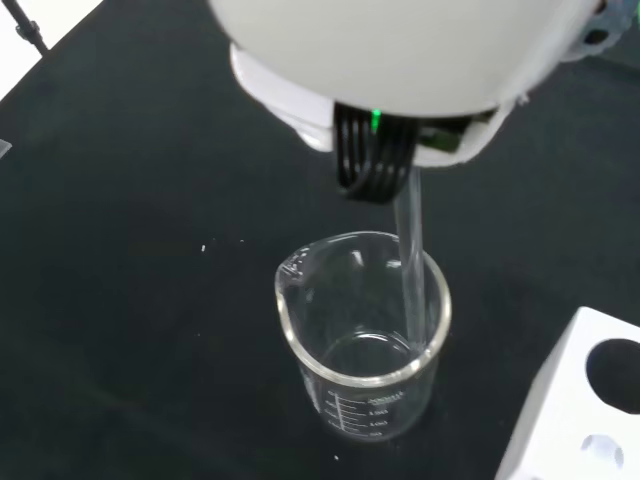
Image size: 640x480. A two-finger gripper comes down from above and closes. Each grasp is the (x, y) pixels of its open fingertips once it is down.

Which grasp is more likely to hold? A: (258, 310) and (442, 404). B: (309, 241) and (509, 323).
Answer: A

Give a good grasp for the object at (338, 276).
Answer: [[265, 323], [453, 268]]

